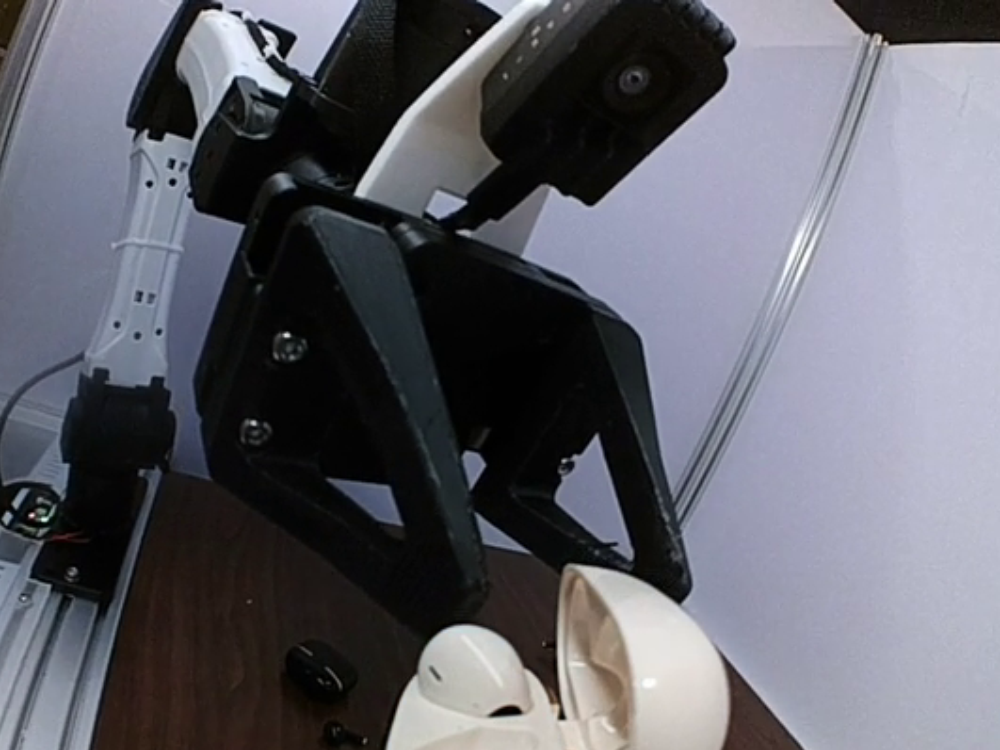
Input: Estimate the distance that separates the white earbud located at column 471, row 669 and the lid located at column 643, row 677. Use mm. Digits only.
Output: 24
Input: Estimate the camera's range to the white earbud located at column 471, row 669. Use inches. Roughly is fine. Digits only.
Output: 3
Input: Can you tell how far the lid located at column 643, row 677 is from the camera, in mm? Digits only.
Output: 70
